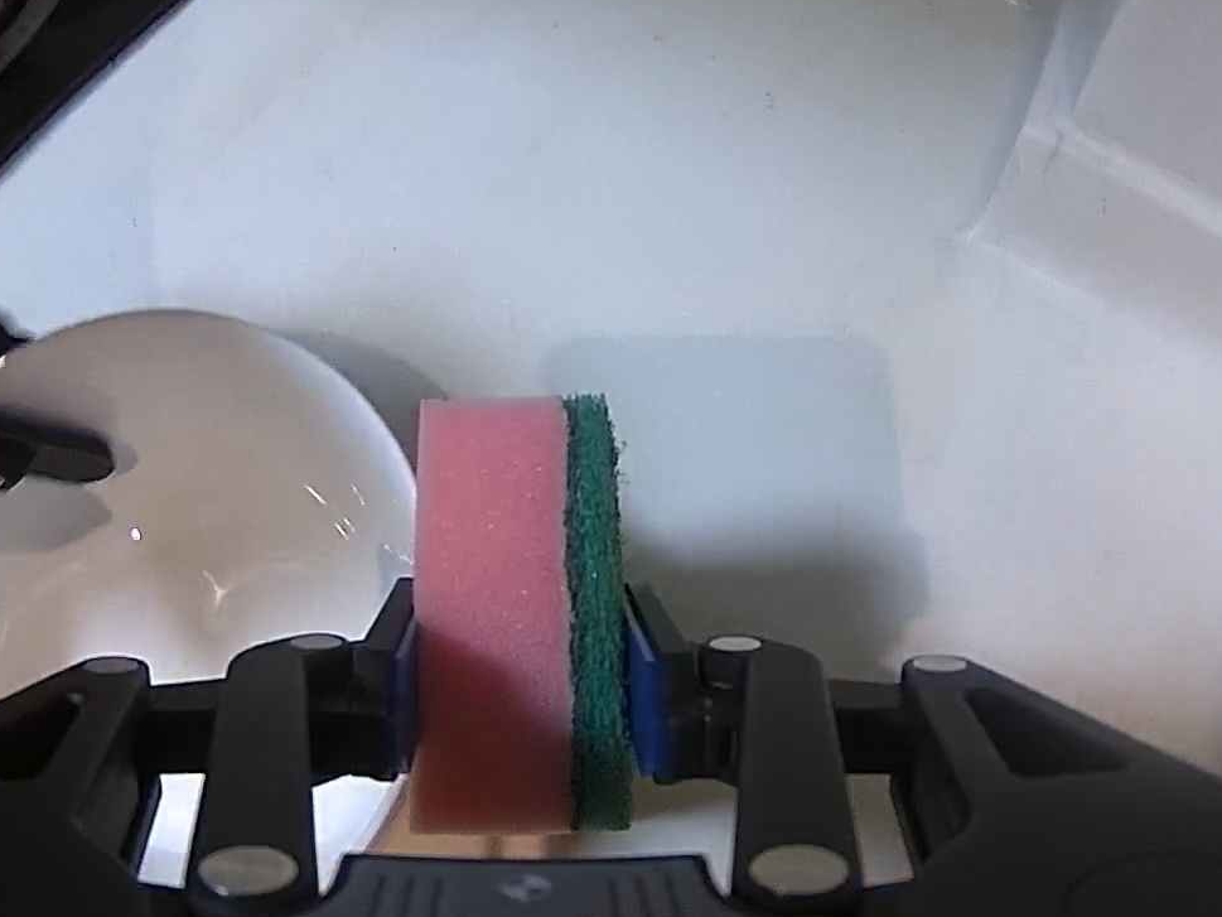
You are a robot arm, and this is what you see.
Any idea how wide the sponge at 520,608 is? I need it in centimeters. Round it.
3 centimeters or so.

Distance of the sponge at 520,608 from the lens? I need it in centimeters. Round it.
13 centimeters or so.

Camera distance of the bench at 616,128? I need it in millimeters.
I'd estimate 312 millimeters.

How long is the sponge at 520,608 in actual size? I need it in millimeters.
Estimated 61 millimeters.

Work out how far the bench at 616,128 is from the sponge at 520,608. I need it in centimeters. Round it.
I'd say 22 centimeters.

